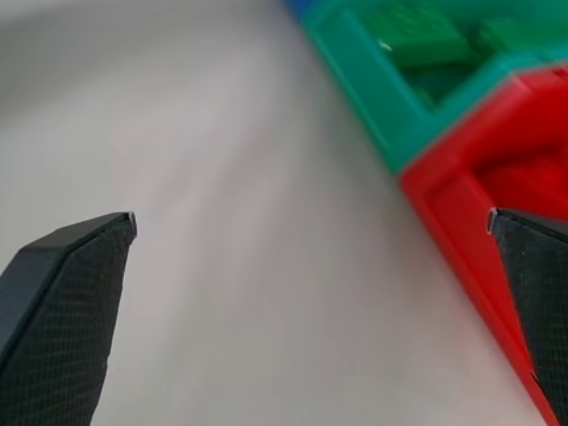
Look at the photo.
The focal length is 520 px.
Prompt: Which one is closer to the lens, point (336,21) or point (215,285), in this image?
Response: Point (215,285).

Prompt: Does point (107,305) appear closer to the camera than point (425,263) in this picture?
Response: Yes.

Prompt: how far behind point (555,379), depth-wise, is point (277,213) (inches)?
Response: About 6.8 inches.

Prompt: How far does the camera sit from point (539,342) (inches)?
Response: About 3.4 inches.

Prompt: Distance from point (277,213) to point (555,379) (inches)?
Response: About 7.1 inches.

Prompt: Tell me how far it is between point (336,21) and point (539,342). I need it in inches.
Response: About 8.7 inches.

